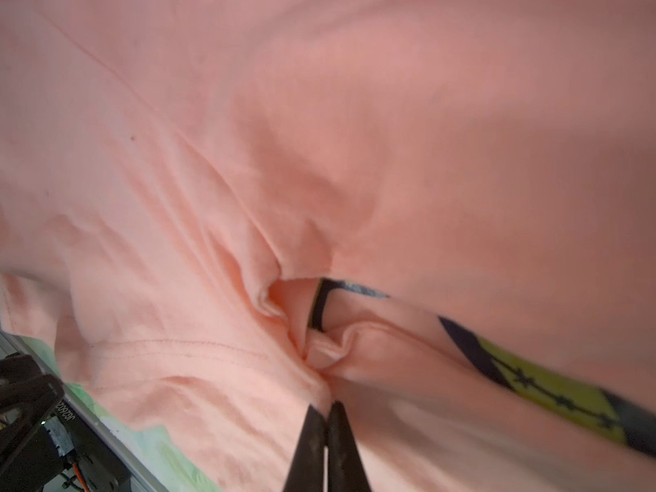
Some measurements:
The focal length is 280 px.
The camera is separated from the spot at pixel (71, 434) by 0.24 meters.
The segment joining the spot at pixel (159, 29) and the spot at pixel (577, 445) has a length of 0.15 meters.
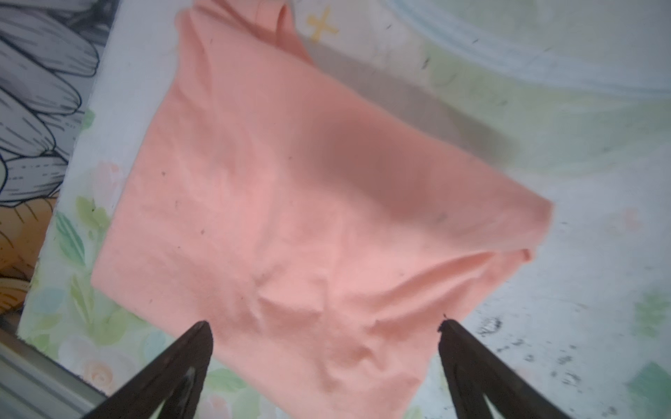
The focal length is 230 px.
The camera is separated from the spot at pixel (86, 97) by 0.21 meters.
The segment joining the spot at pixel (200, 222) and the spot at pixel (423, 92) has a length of 0.18 meters.
